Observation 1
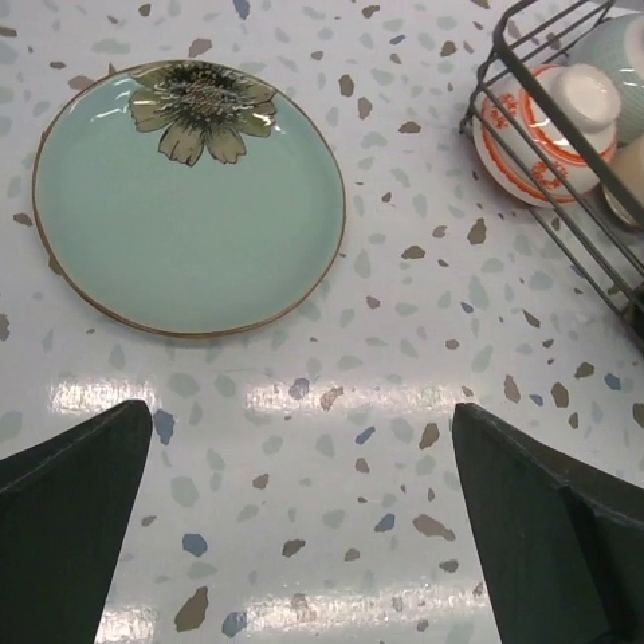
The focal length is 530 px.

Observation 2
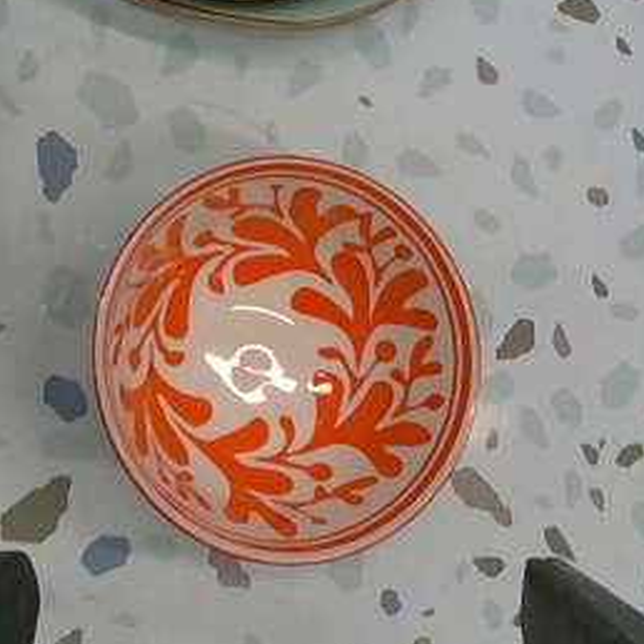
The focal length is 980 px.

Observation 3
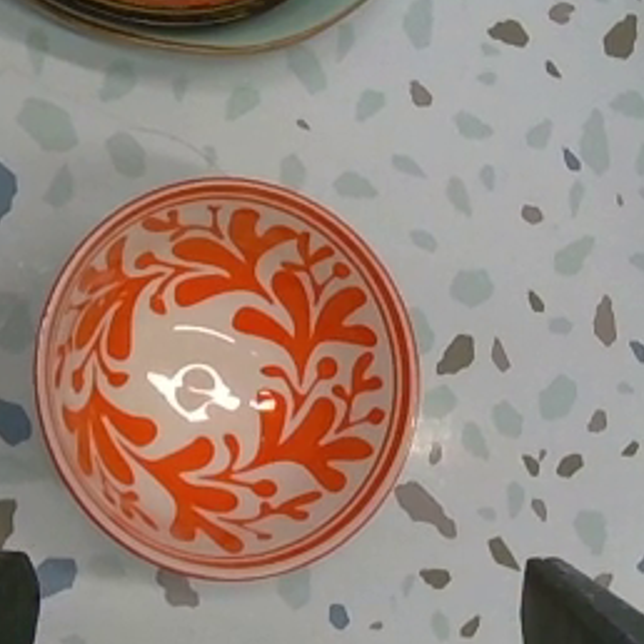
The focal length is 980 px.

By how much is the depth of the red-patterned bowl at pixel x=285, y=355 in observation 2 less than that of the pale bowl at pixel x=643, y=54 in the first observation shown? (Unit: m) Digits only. 0.078
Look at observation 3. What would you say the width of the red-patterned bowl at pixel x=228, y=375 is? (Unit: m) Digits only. 0.113
